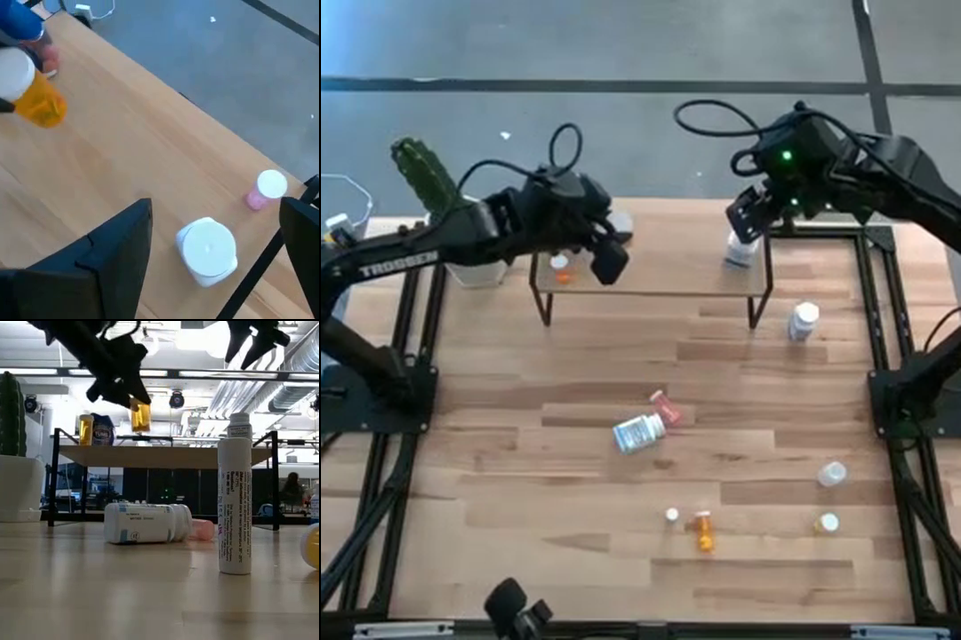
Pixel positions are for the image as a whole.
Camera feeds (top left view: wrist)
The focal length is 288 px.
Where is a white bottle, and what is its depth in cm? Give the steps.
Position in the image: (207, 251)
Edges: (185, 264), (232, 235)
Apparent size = sqrt((232 - 185)^2 + (264 - 235)^2) = 55 px
Actual size ≈ 4.0 cm
Distance = focal length * actual size / apparent size = 288 * 4.0 / 55 = 20.9 cm
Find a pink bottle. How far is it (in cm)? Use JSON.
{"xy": [266, 188], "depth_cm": 24.9}
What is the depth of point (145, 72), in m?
0.368
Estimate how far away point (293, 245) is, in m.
0.095
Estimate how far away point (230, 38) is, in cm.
167.7
